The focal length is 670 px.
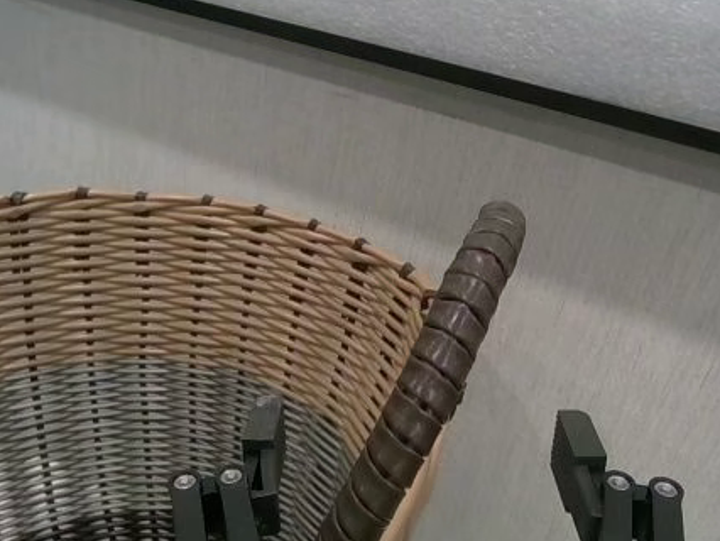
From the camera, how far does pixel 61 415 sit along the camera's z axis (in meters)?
0.457

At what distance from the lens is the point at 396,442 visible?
0.148 meters

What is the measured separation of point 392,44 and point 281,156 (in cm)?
14.0

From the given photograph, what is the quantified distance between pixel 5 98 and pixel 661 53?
58.0 cm

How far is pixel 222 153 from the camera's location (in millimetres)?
537

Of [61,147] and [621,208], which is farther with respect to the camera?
[61,147]

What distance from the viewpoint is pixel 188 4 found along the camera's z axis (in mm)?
464

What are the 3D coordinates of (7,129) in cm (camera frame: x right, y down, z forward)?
(-34.5, -13.8, 65.2)

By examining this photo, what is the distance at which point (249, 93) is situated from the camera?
503 mm

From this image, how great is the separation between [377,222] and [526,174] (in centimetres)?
11.8

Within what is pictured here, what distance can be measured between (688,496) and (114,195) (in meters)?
0.434

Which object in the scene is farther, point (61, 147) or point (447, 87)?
point (61, 147)

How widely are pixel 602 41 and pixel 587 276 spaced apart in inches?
5.99

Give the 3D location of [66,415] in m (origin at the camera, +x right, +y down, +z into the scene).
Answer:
(-0.199, 0.098, 0.458)

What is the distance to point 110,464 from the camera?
0.481m

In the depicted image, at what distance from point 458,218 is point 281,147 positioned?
14.9cm

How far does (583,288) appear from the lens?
1.436 feet

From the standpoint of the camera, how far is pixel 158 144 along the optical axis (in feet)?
1.859

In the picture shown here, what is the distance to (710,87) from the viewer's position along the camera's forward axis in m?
0.337

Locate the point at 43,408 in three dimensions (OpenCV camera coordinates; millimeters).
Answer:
(-211, 92, 449)
